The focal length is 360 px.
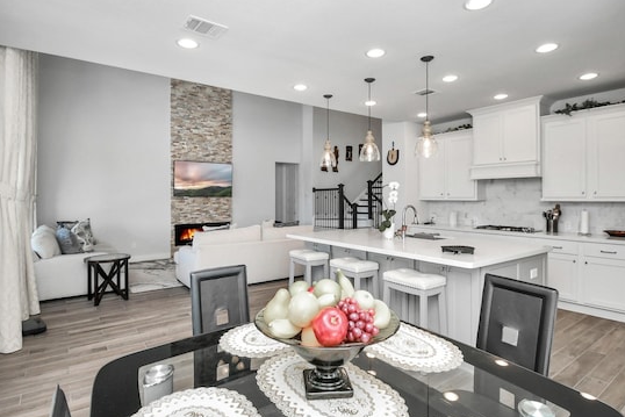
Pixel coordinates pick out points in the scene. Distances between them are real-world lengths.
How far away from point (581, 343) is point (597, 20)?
279 centimetres

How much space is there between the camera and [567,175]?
15.1 feet

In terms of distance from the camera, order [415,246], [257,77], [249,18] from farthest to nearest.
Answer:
[257,77] → [415,246] → [249,18]

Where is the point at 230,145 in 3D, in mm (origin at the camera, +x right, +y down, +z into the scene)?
(-1966, -1513, 8606)

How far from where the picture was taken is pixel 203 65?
11.8 feet

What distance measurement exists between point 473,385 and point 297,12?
8.02 feet

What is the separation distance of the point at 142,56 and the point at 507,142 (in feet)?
15.5

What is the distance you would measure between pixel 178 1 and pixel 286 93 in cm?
230

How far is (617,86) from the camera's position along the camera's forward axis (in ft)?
14.3

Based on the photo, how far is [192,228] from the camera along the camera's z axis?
7997 mm

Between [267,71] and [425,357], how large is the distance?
129 inches

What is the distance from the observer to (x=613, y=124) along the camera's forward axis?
13.7 feet

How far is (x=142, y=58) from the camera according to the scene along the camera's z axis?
3.39 m

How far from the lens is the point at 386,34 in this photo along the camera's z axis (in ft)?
9.40

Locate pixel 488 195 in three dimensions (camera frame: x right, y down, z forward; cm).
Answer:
(282, -21, 579)

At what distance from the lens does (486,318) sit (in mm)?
1716

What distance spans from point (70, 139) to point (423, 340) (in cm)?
740

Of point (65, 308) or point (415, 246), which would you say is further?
point (65, 308)

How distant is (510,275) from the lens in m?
3.07

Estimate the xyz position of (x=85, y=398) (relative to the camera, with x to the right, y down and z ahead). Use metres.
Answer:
(-1.48, 1.23, 2.39)

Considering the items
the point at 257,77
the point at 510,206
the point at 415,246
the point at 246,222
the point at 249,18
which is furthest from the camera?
the point at 246,222

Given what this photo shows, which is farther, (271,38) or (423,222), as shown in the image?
(423,222)

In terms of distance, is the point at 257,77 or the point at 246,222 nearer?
the point at 257,77
